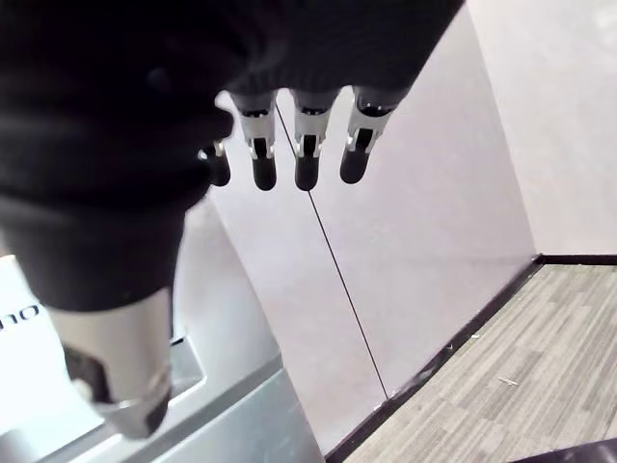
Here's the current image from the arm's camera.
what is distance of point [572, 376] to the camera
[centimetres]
around 84.6 cm
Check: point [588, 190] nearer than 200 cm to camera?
yes
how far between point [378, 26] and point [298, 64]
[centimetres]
around 1.8 cm
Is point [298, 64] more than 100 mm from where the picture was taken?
no
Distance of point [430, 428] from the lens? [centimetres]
around 87.1 cm
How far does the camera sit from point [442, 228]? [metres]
around 1.035 m
